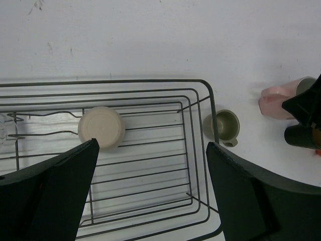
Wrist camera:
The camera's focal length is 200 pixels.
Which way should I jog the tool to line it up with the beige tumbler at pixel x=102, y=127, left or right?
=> left
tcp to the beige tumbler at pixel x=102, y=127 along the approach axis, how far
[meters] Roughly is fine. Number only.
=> 0.07
